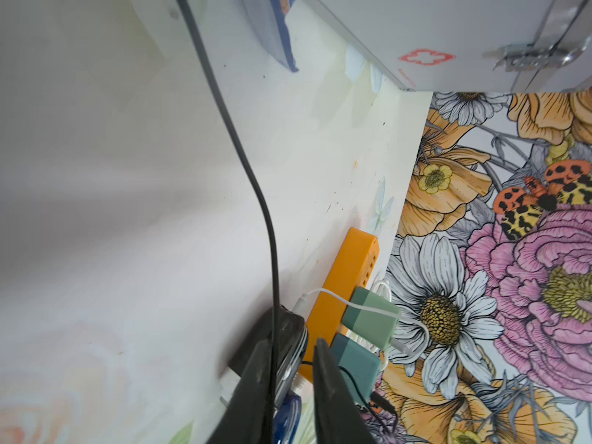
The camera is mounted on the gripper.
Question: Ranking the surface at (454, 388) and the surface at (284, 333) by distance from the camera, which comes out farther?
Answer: The surface at (454, 388) is the farther one.

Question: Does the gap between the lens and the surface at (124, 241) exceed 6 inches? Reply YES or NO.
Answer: NO.

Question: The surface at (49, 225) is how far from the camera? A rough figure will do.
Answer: About 3 inches from the camera.

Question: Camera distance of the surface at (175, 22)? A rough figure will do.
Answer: It's roughly 4 inches from the lens.

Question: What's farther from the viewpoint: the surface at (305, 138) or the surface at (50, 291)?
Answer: Farther: the surface at (305, 138)

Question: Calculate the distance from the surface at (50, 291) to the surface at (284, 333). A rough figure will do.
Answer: I'd say 5 inches.

